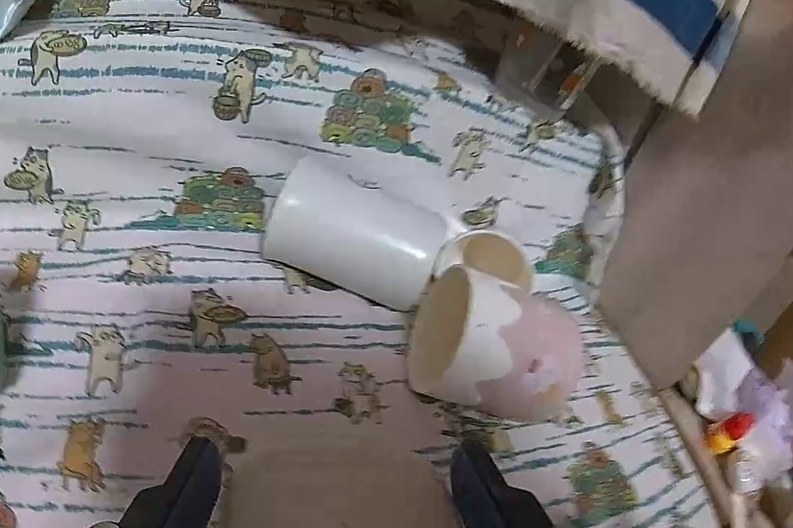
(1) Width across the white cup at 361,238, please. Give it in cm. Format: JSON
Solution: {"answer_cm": 7.1}
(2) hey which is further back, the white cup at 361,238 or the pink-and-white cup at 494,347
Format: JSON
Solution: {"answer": "white cup"}
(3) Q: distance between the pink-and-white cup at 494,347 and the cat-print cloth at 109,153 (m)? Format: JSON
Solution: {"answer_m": 0.278}
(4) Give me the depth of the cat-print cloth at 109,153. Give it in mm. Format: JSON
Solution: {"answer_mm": 267}
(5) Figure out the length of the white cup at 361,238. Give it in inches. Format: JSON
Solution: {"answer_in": 4.3}
